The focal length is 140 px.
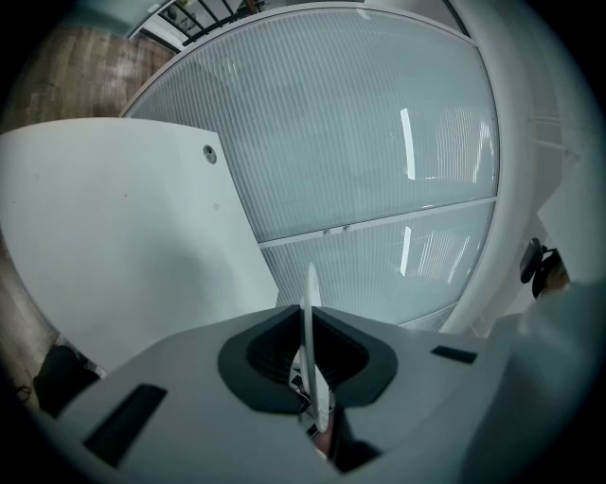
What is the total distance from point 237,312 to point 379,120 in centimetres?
92.2

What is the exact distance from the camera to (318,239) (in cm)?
72.9

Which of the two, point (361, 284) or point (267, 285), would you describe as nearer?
point (267, 285)

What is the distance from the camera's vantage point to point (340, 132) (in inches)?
19.73

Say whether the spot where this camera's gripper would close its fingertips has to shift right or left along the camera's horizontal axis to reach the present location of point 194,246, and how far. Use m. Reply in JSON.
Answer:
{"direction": "left", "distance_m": 0.275}

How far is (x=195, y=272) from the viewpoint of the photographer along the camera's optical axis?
0.288m

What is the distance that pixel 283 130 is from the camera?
1.649ft

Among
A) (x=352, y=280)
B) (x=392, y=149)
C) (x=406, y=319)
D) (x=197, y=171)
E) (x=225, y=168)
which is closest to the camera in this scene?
(x=197, y=171)

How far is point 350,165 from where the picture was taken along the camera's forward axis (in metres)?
0.566

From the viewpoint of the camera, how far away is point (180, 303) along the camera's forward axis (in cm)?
22.7

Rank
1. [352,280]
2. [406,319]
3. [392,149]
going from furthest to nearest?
[406,319] > [352,280] > [392,149]

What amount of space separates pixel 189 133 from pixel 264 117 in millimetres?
326

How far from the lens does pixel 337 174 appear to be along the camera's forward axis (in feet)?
1.921

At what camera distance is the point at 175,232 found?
0.819ft

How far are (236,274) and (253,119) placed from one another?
0.628m

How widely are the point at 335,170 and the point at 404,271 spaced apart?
78.8cm

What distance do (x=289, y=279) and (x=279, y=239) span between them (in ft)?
0.926

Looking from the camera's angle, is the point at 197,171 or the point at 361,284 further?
the point at 361,284

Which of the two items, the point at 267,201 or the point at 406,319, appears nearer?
the point at 267,201

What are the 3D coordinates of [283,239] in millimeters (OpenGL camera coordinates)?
(-100, 7, -704)

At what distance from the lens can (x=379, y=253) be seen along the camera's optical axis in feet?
2.521

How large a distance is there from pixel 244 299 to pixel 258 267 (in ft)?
0.572

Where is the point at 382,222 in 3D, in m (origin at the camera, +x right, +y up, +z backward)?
(0.401, 0.094, -0.674)

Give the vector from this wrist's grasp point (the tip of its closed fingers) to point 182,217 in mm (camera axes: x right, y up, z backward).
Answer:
(-290, 107, -161)

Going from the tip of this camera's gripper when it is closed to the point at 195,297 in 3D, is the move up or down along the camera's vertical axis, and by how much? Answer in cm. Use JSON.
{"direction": "down", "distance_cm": 7.7}

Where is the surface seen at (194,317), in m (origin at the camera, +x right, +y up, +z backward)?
(-0.244, -0.171, -0.252)

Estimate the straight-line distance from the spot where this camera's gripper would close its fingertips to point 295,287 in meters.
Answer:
0.812
